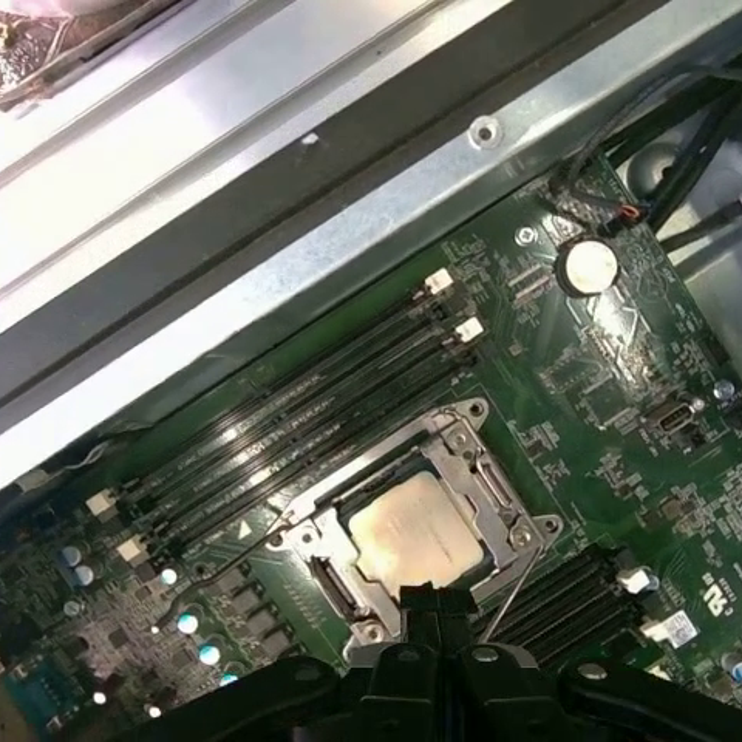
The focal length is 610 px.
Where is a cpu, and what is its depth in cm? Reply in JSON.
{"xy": [424, 534], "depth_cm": 23.9}
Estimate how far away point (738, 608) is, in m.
0.254
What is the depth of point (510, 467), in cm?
24.8
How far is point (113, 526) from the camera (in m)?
0.226
